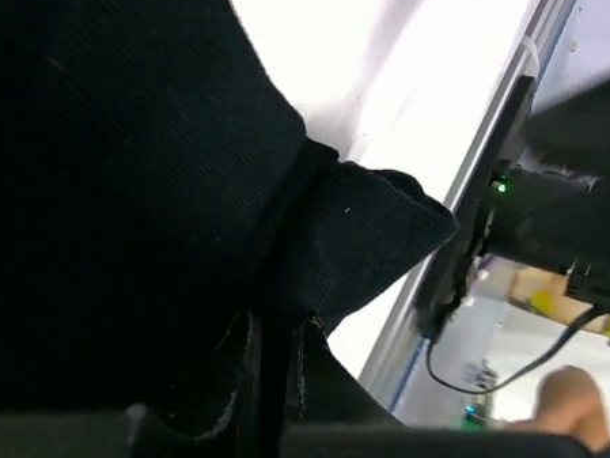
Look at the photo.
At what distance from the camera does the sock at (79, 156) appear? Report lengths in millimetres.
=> about 87 millimetres
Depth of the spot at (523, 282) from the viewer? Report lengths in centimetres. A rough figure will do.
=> about 76 centimetres
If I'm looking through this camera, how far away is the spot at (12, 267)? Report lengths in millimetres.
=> about 83 millimetres
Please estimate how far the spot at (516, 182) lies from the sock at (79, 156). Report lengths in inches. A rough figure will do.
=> about 12 inches
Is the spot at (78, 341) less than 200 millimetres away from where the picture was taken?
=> yes
